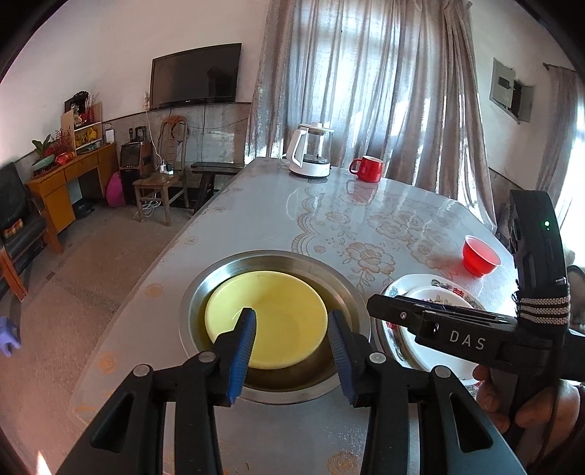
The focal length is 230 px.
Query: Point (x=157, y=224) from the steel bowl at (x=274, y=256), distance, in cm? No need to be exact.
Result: 196 cm
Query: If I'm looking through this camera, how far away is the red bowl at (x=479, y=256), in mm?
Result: 339 mm
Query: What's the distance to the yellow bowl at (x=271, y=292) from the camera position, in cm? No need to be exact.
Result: 24 cm
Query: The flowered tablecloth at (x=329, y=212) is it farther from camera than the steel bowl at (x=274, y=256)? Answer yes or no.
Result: Yes
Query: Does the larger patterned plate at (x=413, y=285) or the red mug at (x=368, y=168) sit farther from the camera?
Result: The red mug
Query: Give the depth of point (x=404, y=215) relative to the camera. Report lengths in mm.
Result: 553 mm
